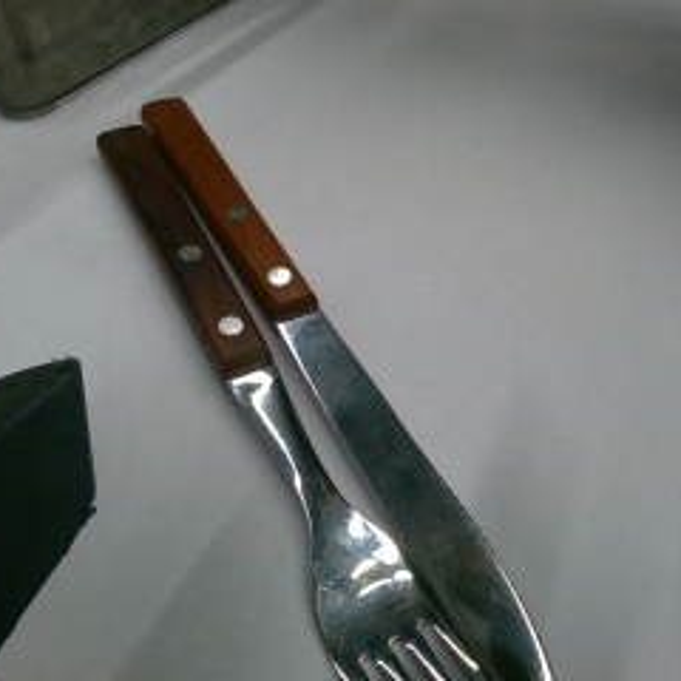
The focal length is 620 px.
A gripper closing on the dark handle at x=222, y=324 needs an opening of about 1.3 centimeters.
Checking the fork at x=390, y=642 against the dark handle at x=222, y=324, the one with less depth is the fork.
